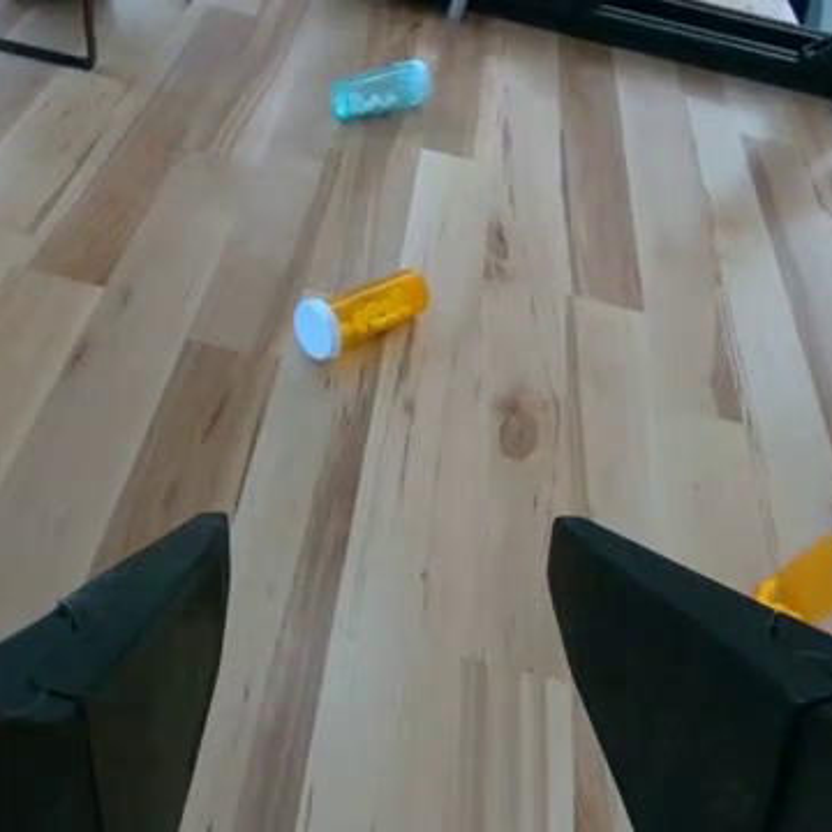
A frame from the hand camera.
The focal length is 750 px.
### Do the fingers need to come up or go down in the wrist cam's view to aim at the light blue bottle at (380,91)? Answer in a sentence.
To aim directly at the light blue bottle at (380,91), the end effector must shift, in its own camera frame, up.

